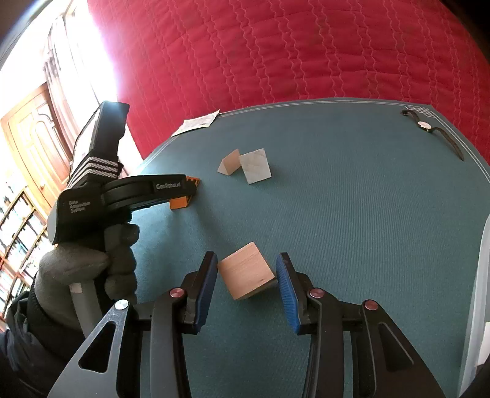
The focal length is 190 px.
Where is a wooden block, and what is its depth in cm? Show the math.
Pixel: (246, 275)
Edge pixels: (225, 286), (266, 261)
Size in the image = sqrt((266 - 225)**2 + (286 - 261)**2) = 48 px
Real size ~ 3.0 cm
Distance from the camera = focal length * real size / size in the image = 190 * 3.0 / 48 = 11.9 cm
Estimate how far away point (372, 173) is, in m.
0.177
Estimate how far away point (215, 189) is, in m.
0.245
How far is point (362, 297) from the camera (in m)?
0.101
